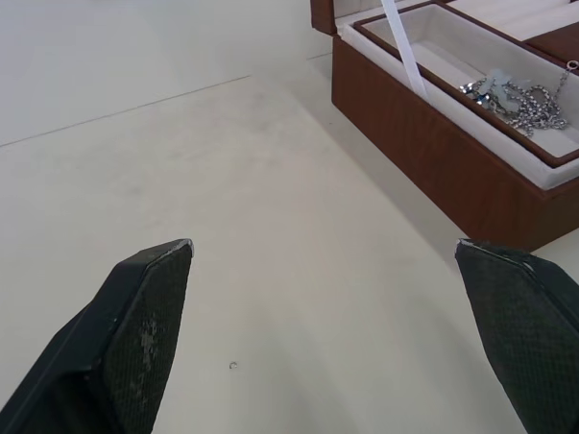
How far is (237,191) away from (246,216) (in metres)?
0.021

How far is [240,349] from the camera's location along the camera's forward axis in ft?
0.543

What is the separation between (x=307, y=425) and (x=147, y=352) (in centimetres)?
9.7

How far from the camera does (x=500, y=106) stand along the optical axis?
0.199m

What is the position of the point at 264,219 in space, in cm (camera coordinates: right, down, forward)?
(-1.4, 0.1, 21.4)

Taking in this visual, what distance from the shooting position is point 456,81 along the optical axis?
22.1 centimetres

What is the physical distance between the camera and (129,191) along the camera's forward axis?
236 mm

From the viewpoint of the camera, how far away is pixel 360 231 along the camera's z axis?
20.5 cm

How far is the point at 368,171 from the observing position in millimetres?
235

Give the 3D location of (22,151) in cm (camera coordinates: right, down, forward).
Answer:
(-19.3, -4.8, 27.2)

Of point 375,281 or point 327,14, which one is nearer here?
point 375,281

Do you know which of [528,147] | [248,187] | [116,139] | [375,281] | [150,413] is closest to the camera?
[150,413]

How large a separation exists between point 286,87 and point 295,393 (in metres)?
0.229

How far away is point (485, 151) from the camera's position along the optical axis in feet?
0.547

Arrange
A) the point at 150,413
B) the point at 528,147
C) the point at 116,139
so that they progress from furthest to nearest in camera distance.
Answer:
the point at 116,139 > the point at 528,147 > the point at 150,413

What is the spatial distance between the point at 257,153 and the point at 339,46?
8.7 cm

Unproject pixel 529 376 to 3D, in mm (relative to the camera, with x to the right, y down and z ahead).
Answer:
(45, 30, 71)

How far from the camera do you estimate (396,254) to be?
193mm

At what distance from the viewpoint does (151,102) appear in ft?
0.989

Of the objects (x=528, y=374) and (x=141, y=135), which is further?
(x=141, y=135)

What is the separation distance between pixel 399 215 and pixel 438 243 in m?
0.026

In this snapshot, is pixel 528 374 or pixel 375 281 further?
pixel 375 281
